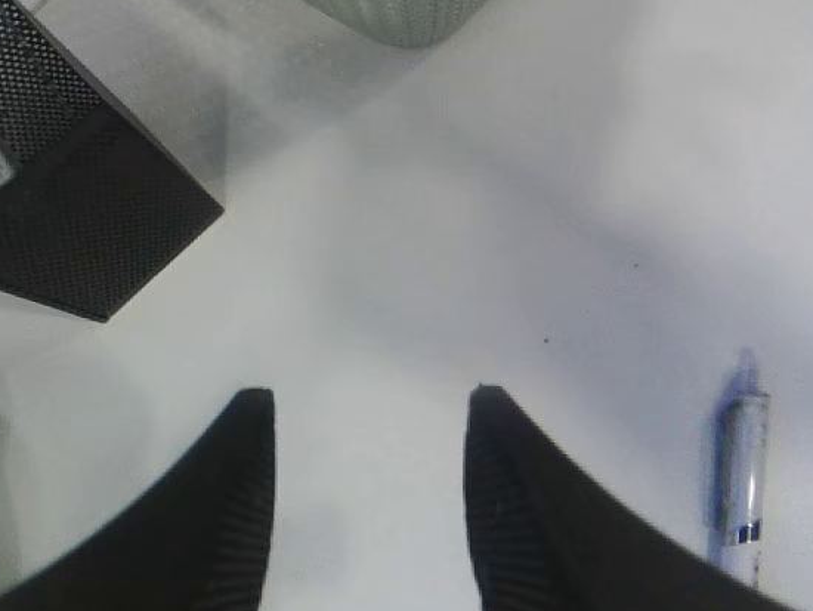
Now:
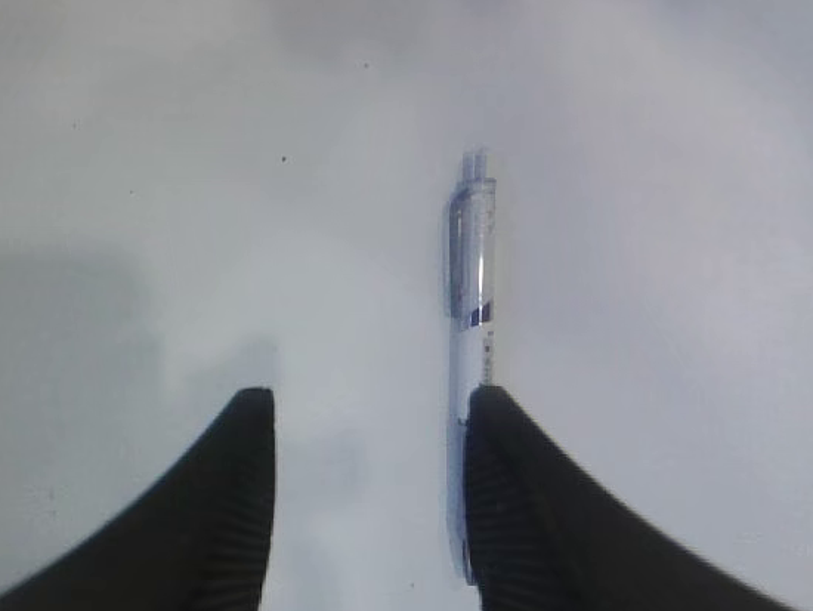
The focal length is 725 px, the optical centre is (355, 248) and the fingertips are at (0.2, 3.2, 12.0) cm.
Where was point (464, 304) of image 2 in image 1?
[731, 517]
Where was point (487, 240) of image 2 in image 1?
[759, 455]
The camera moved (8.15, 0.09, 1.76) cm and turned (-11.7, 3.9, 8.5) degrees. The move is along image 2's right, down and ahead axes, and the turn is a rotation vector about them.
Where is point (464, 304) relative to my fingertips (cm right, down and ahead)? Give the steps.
Match in image 1: (731, 517)
Lens distortion: small
Corrected for the turn = (731, 517) rotated by (11.7, -3.9, -8.5) degrees = (678, 304)
Parallax in x = 678 − 464 = 214 px
Pixels from centre = 678 − 355 = 323 px
Depth = (focal length × move right − pixels from centre × move ahead) / parallax = (725 × 8.15 − 323 × 1.76) / 214 = (5908.75 − 568.48) / 214 = 5340.27 / 214 = 25.0 cm
Right of the camera = (x − centre x) × depth / focal length = (464 − 355) × 25.0 / 725 = 3.8 cm
Down from the camera = (y − centre y) × depth / focal length = (304 − 248) × 25.0 / 725 = 1.9 cm
Offset = (right, down, depth) − fingertips = (3.8, 1.9, 25.0) − (0.2, 3.2, 12.0) = (3.6, -1.3, 13.0) cm
Would closing now pinch that exact spot? no
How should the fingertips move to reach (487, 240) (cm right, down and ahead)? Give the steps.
Match in image 1: (759, 455)
Lens distortion: small
Corrected for the turn = (759, 455) rotated by (11.7, -3.9, -8.5) degrees = (700, 244)
Parallax in x = 700 − 487 = 213 px
Pixels from centre = 700 − 355 = 345 px
Depth = (focal length × move right − pixels from centre × move ahead) / parallax = (725 × 8.15 − 345 × 1.76) / 213 = (5908.75 − 607.2) / 213 = 5301.55 / 213 = 24.9 cm
Right of the camera = (x − centre x) × depth / focal length = (487 − 355) × 24.9 / 725 = 4.5 cm
Down from the camera = (y − centre y) × depth / focal length = (240 − 248) × 24.9 / 725 = -0.3 cm
Offset = (right, down, depth) − fingertips = (4.5, -0.3, 24.9) − (0.2, 3.2, 12.0) = (4.3, -3.5, 12.9) cm
Would closing now pinch that exact spot? no
